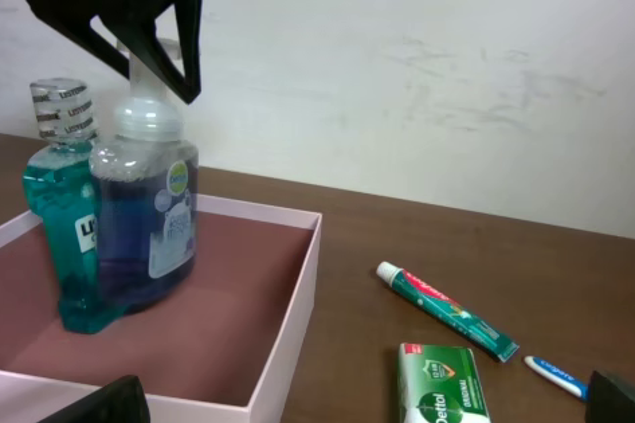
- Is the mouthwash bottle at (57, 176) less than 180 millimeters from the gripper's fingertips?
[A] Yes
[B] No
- [B] No
